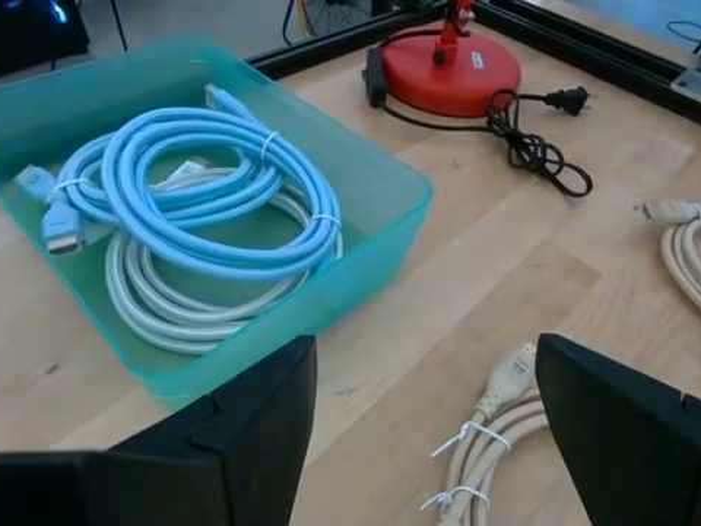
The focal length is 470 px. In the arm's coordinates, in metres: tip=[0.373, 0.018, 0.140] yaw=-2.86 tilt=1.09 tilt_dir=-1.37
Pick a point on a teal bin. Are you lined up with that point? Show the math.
Teal bin: pixel (18, 124)
Spot straight below the gripper: (353, 522)
Error right in the picture ≈ -0.242 m
Error up in the picture ≈ 0.227 m
Picture right, in the arm's axes = (cos(yaw), sin(yaw)) = (cos(-2.86), sin(-2.86)) = (-0.961, -0.278)
Picture up, in the arm's axes = (-sin(yaw), cos(yaw)) = (0.278, -0.961)
Move = error right * picture right + error up * picture up = -0.242 * (-0.961, -0.278) + 0.227 * (0.278, -0.961) = (0.296, -0.151) m
Goal = tip + move = (0.373, 0.018) + (0.296, -0.151) = (0.669, -0.133) m
Length of the move = sqrt(0.296^2 + (-0.151)^2) = 0.332 m
Lined up (within 0.02 m)? 0.332 >= 0.02, so no
